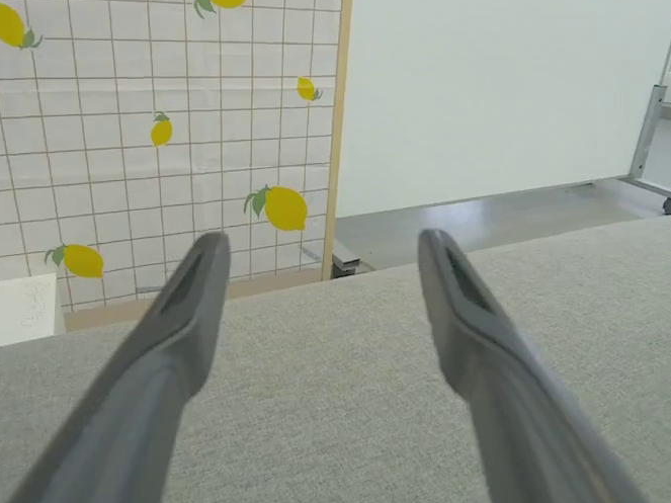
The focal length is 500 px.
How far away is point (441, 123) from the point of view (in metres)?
1.188

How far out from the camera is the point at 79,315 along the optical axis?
77.7 cm

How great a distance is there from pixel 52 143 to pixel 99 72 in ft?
0.387

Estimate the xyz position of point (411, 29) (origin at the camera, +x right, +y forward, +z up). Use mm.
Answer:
(157, 1037, 469)

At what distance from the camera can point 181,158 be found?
74.4 cm

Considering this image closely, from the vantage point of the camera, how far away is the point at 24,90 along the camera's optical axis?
0.608 m

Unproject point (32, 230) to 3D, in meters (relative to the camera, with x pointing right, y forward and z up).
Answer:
(-0.439, 0.692, 0.030)

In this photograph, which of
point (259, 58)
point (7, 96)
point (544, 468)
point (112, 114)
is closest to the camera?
point (544, 468)

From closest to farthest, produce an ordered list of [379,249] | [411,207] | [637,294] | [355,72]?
[637,294] → [355,72] → [379,249] → [411,207]

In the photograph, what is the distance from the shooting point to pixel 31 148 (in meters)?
0.643

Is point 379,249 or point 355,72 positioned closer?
point 355,72

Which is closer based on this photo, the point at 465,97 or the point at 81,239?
the point at 81,239

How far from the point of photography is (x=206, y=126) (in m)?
0.740

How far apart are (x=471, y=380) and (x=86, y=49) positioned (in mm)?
699

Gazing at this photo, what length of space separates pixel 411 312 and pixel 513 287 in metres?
0.091

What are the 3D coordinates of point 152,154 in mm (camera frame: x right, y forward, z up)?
(-275, 721, 145)

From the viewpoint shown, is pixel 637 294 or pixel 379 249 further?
pixel 379 249

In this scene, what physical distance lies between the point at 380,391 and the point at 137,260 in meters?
0.624

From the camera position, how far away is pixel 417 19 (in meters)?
1.033

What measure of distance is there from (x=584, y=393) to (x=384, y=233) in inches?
37.58

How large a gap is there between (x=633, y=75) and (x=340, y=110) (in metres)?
1.081

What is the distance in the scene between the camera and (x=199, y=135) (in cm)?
74.1

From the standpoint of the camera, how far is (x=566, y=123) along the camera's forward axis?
4.603 ft
